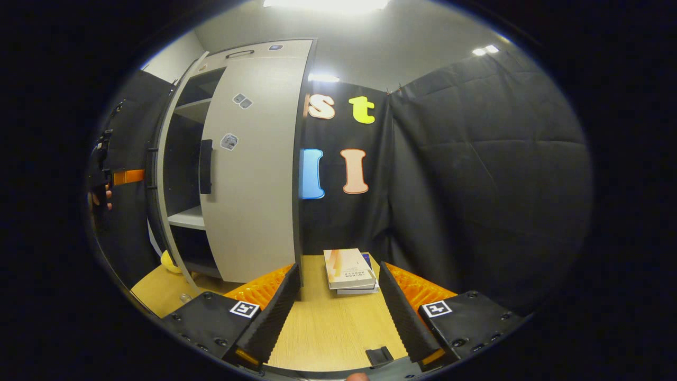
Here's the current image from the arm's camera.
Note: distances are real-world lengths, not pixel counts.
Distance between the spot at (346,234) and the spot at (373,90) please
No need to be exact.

126 cm

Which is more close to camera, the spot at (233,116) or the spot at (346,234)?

the spot at (233,116)

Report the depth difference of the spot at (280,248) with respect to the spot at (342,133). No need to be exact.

-66 cm

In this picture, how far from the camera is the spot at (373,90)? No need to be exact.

111 cm

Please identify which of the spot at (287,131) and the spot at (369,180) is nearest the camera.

the spot at (287,131)

